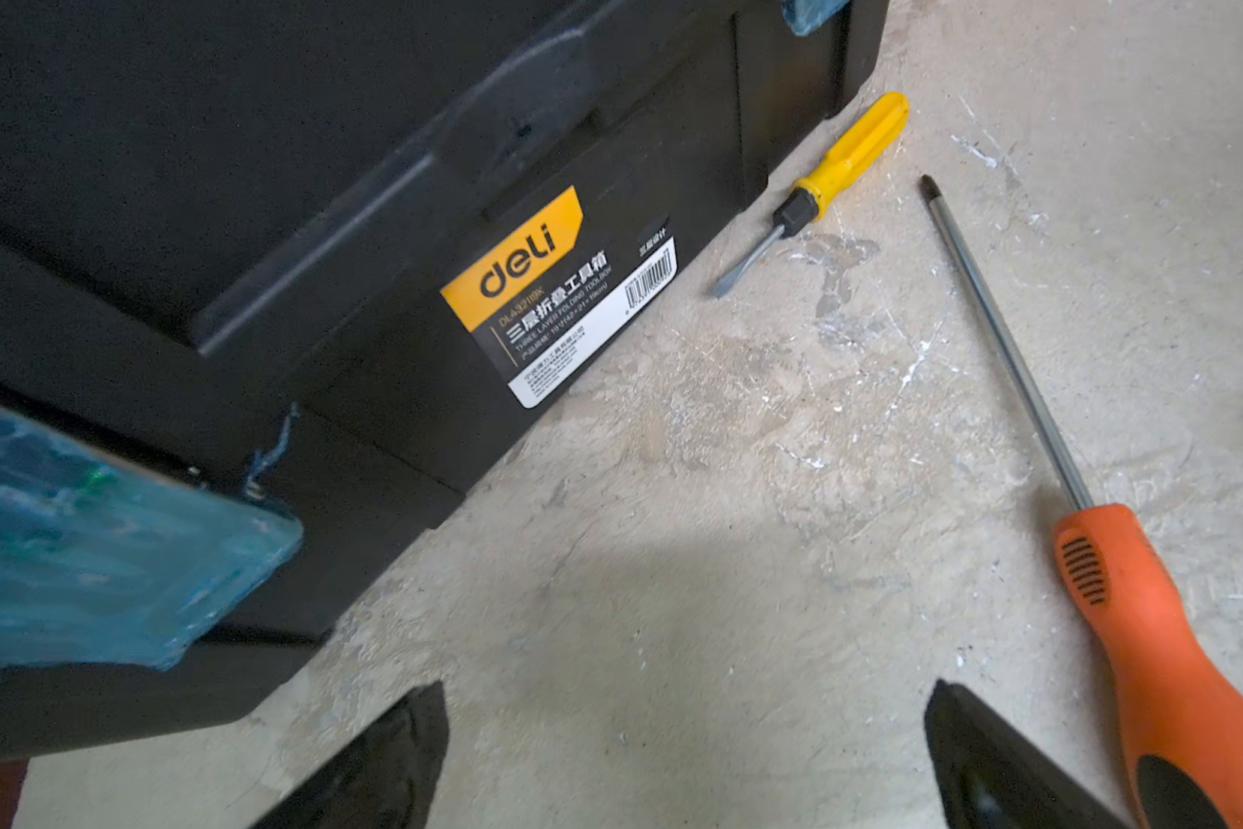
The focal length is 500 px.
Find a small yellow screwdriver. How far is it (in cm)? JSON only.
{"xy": [879, 127], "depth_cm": 22.7}
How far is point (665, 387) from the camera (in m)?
0.209
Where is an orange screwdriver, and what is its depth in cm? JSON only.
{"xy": [1229, 811], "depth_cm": 11.1}
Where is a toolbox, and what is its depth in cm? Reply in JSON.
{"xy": [354, 205], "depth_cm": 10.7}
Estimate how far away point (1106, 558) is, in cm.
14.0
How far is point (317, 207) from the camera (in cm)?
10.5
